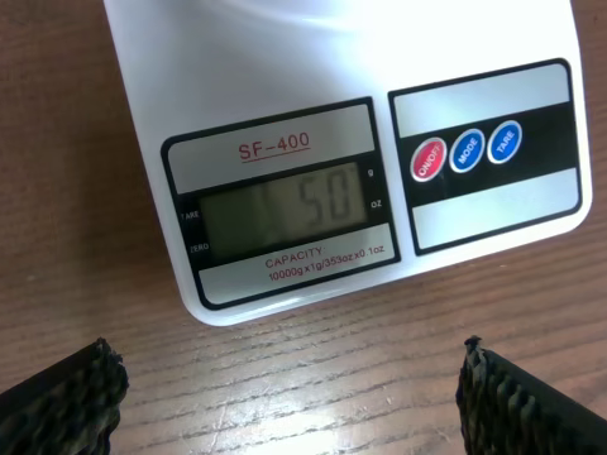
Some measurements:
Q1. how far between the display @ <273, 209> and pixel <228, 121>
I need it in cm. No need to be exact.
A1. 3 cm

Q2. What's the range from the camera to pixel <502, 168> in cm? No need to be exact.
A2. 14 cm

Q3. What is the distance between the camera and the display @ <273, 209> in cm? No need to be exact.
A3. 13 cm

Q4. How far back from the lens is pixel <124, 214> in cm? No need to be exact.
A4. 14 cm

